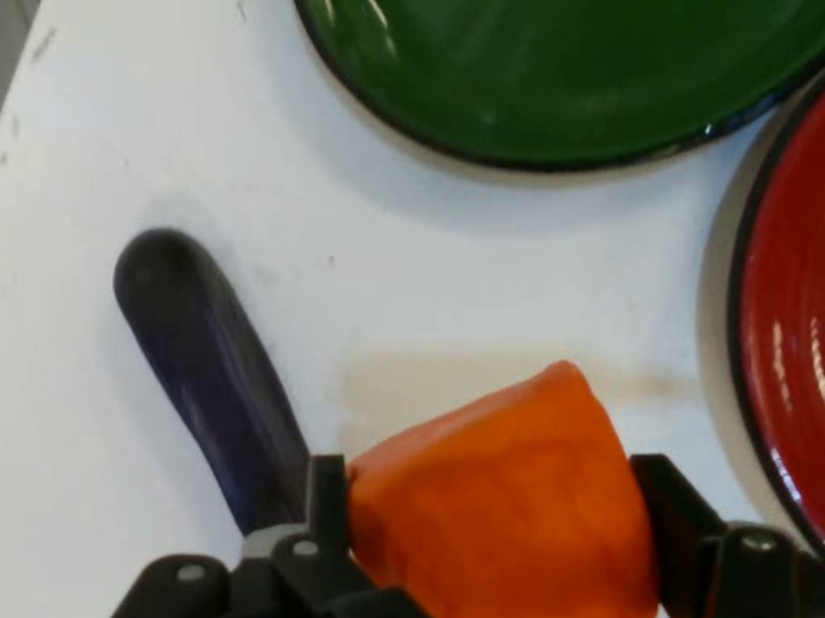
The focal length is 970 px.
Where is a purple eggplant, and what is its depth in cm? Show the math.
Position in the image: (206, 374)
Edge pixels: (172, 403), (266, 354)
Span in the image = sqrt((266 - 172)^2 + (403 - 354)^2) = 106 px
Real span ≈ 4.3 cm
Depth = focal length * real span / span in the image = 970 * 4.3 / 106 = 39.3 cm
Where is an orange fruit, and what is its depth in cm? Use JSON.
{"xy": [504, 519], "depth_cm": 16.4}
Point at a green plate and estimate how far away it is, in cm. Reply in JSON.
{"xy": [552, 60], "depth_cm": 37.0}
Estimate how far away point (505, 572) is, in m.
0.161
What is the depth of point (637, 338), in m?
0.358
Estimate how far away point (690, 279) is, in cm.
35.3
